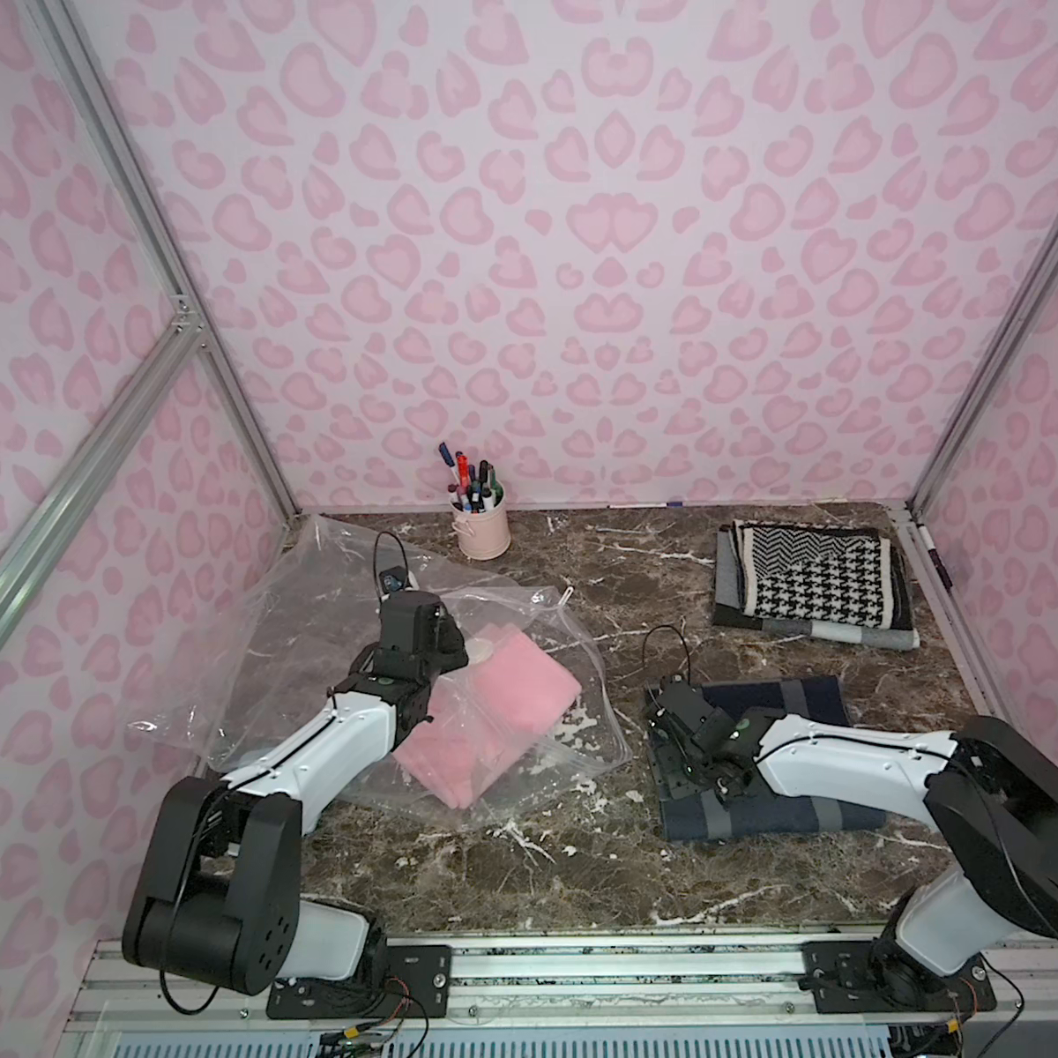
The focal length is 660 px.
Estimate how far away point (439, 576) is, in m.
1.14
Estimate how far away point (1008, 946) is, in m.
0.78
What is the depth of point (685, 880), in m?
0.82
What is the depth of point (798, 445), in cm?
117.7
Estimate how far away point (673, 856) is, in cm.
83.9
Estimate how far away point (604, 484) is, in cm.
124.2
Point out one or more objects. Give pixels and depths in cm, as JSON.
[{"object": "grey black checked blanket", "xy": [902, 634], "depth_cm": 102.2}, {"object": "houndstooth black white blanket", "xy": [791, 570], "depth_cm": 106.3}, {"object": "zigzag patterned folded blanket", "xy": [756, 544], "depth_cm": 108.9}, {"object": "blue capped pen", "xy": [443, 451], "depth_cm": 108.6}]
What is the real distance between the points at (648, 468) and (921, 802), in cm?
83.2
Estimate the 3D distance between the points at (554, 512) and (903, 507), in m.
0.66
